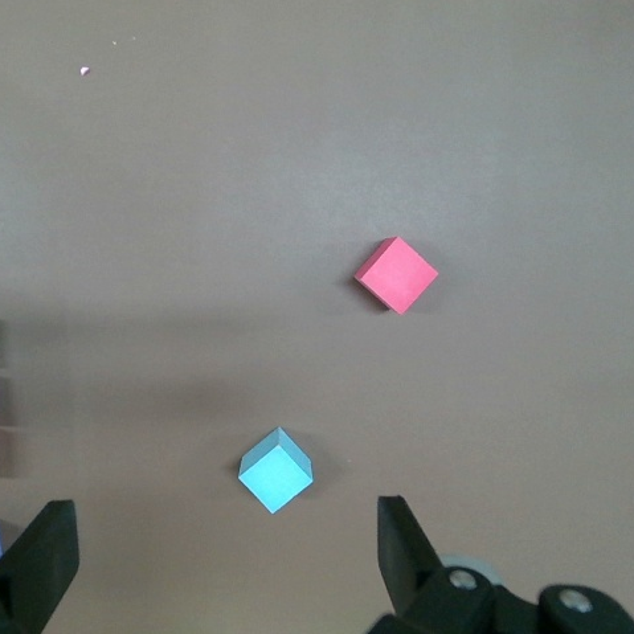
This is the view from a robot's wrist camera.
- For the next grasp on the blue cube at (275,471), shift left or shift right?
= right
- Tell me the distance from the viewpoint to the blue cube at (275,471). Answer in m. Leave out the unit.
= 0.572
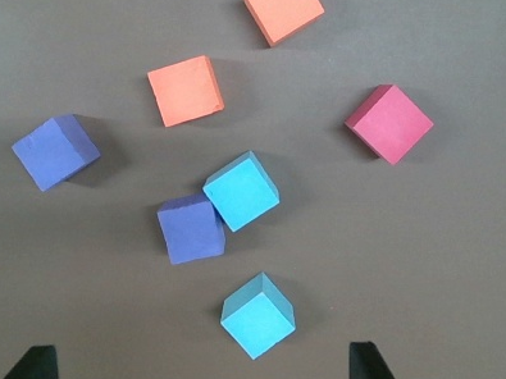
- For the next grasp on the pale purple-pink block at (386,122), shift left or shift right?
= right
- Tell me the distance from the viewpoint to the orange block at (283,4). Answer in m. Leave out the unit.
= 0.487
